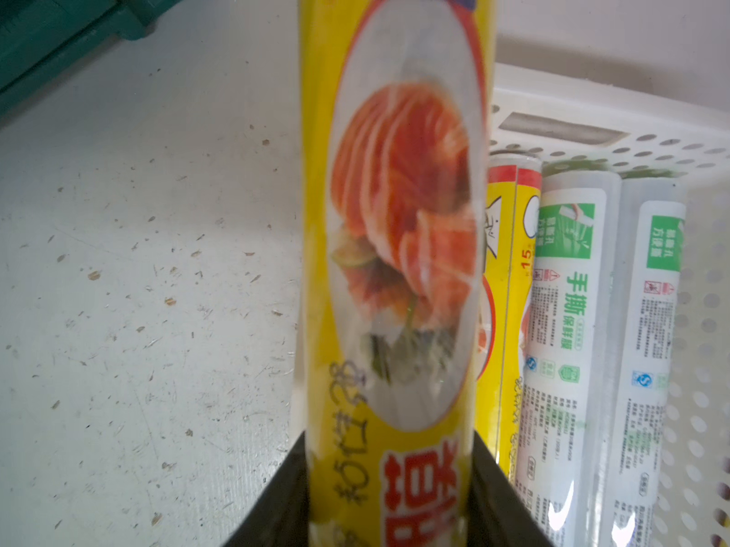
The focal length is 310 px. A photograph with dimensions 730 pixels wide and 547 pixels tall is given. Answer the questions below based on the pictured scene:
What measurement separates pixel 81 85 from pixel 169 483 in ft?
0.778

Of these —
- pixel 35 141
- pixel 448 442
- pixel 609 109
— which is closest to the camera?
pixel 448 442

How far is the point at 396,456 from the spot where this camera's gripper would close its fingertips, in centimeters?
4.0

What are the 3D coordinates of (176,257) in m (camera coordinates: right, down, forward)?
(-0.118, -0.010, 0.204)

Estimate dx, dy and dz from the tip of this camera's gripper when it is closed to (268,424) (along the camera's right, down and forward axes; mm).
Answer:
(-72, 45, 117)

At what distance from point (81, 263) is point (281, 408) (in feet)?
0.485

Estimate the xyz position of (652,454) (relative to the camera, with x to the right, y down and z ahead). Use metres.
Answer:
(0.183, 0.108, 0.179)

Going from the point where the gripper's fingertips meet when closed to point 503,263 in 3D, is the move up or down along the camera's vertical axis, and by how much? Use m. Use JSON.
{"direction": "up", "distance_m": 0.056}

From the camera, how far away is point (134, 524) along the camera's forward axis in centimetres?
20.9

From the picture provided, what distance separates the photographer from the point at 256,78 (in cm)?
20.3

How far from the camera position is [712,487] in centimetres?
17.1

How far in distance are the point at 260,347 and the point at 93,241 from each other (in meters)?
0.116

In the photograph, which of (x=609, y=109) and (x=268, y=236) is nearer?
(x=609, y=109)

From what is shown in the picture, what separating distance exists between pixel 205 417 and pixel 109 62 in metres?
0.214

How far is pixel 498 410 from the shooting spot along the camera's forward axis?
7.20 inches

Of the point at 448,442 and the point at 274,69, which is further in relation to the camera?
the point at 274,69

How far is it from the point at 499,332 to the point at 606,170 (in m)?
0.119

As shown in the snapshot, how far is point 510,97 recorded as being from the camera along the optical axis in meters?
0.136

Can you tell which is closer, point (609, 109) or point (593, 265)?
point (609, 109)

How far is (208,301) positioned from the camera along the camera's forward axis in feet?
0.676

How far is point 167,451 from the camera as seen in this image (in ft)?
0.684

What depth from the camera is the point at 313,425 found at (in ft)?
0.215

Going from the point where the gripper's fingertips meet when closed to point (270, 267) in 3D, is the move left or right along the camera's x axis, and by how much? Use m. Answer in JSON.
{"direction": "left", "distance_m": 0.069}

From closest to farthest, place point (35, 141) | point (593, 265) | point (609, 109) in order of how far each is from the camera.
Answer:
point (609, 109), point (593, 265), point (35, 141)

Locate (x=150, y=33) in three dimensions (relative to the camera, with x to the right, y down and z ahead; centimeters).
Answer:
(-13.0, -13.8, 19.8)

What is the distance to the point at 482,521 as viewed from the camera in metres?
0.066

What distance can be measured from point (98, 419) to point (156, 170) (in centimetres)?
15.0
